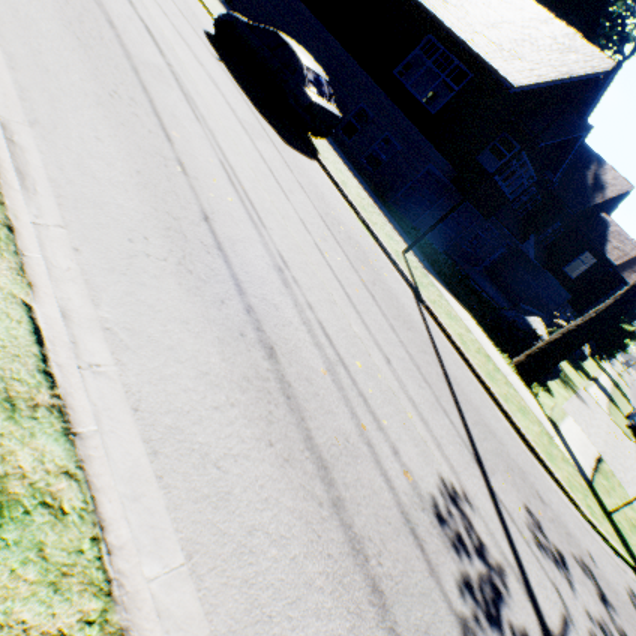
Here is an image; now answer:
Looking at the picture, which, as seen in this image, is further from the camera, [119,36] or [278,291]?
[119,36]

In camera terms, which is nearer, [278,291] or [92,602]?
[92,602]

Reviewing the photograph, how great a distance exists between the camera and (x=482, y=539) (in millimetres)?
5854

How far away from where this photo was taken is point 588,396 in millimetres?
22960

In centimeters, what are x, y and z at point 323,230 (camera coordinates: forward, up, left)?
(912, 172, -12)

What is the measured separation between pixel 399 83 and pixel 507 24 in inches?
212

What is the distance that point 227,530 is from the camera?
337 centimetres

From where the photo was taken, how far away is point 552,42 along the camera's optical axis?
18667 millimetres

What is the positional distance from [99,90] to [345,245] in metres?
5.14

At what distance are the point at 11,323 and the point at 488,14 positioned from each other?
2249cm

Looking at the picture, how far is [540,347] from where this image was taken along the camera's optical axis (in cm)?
1358

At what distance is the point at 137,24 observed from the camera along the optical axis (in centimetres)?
889

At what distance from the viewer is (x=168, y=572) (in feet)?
9.58

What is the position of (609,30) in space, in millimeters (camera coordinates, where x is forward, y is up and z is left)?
(35855, 23596, -24023)

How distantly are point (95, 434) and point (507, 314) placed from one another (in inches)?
610

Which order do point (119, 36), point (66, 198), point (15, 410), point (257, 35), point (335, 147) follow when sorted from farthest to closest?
point (335, 147) > point (257, 35) > point (119, 36) > point (66, 198) > point (15, 410)

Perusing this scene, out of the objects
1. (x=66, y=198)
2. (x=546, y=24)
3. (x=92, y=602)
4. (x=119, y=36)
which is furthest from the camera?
(x=546, y=24)

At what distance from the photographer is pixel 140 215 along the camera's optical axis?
490cm

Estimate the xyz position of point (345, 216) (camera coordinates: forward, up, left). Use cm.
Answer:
(1117, 244, -68)

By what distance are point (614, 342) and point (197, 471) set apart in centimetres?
5465

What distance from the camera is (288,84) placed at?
12069mm

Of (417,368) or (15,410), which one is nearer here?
(15,410)

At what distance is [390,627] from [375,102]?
19.3 meters
